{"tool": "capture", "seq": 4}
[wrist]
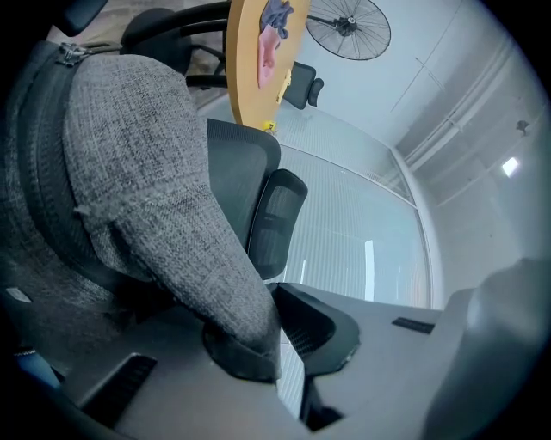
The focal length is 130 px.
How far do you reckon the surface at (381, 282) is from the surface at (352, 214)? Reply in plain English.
It's about 44.2cm.
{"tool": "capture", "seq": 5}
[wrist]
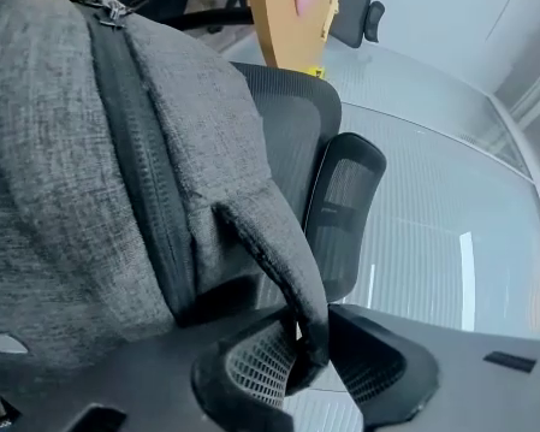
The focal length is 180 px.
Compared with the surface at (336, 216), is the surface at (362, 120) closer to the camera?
No
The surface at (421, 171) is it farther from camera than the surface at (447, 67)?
No
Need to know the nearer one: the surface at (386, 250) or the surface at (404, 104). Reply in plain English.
That would be the surface at (386, 250).
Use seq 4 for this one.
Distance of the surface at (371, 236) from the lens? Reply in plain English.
Estimated at 69.5cm.
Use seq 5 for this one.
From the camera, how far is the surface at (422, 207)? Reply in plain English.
Approximately 50.0cm.
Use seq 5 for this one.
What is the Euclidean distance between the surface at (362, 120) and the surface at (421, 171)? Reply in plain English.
Looks like 33.6cm.
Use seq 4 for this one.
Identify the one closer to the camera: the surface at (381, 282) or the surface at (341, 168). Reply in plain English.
The surface at (381, 282) is the nearer one.
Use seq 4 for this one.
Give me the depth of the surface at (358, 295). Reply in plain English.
It's roughly 54.0cm from the lens.
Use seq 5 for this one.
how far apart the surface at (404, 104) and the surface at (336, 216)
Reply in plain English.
Around 88.0cm, point to point.
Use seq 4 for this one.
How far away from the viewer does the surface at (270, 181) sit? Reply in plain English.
It's about 37.4cm away.
